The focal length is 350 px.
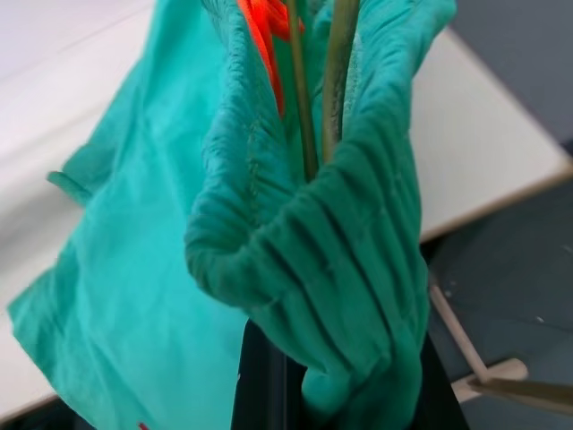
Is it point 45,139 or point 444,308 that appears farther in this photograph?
point 444,308

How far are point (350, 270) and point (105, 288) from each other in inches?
8.57

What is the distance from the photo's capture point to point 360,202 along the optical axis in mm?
61

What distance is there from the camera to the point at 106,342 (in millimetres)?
219

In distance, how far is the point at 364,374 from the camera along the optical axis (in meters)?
0.06

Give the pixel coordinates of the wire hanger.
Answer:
(339,62)

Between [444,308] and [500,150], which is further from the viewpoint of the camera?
[444,308]

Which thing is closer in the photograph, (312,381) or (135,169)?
(312,381)

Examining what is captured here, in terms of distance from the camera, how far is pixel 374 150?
62 millimetres

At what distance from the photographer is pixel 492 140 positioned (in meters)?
0.25

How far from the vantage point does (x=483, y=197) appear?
234 millimetres

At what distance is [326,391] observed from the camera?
0.197 ft

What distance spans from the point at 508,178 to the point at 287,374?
0.777ft

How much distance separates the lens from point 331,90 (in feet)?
0.29

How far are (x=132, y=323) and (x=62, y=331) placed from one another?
59mm

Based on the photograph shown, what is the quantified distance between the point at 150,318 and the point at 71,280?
0.07 metres

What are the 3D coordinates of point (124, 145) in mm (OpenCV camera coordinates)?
(-120, -52, 266)

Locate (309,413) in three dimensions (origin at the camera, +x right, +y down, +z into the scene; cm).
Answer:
(0.5, 3.4, 6.0)
